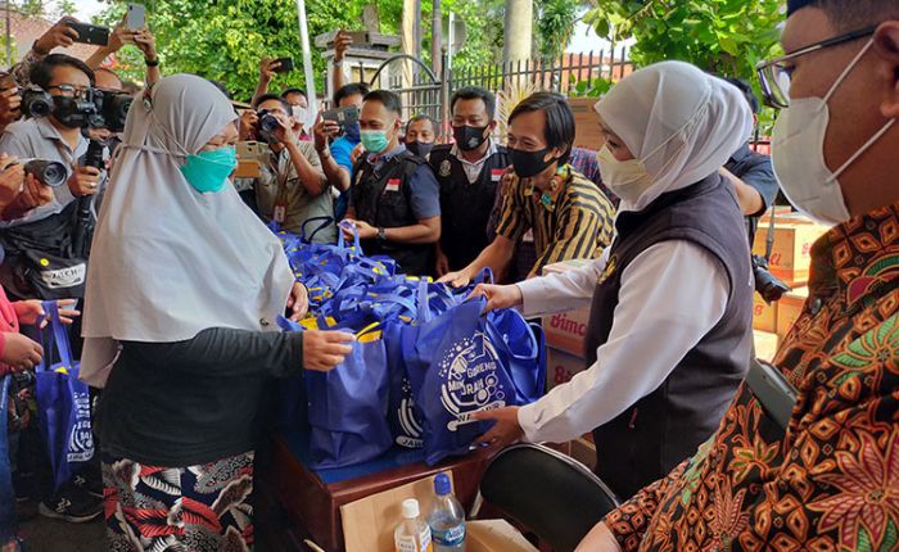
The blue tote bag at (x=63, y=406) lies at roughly 2.12 m from the camera.
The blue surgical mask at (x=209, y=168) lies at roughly 1.54 m from the camera.
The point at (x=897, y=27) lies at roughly 0.81 m from the camera.
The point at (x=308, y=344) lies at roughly 1.45 m from the camera.
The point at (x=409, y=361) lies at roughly 1.50 m from the camera.
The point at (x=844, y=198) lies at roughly 0.87 m from the camera.
